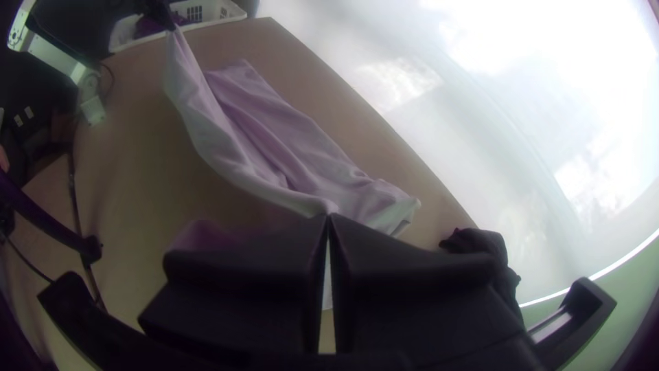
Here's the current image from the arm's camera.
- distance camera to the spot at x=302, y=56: 693 millimetres.
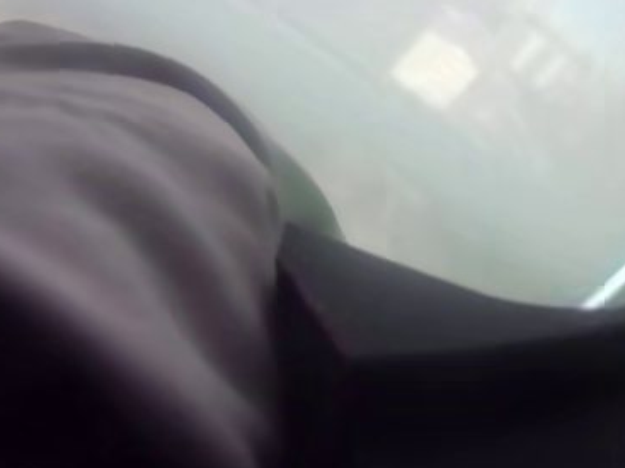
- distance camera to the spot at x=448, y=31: 452 millimetres.
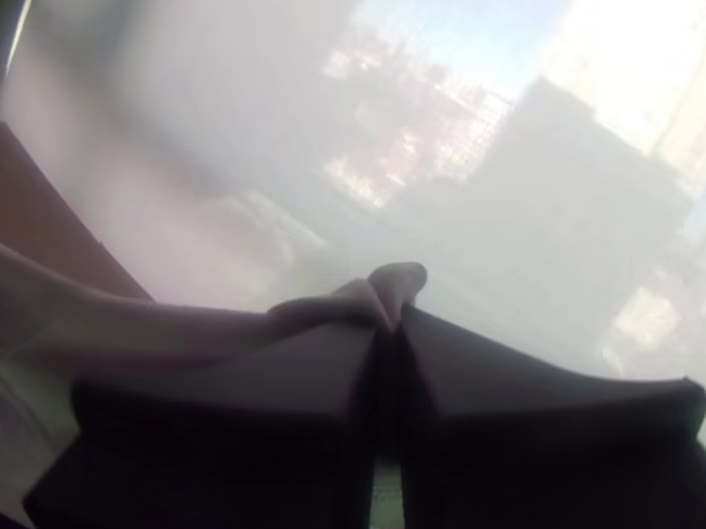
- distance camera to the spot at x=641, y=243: 446 millimetres.
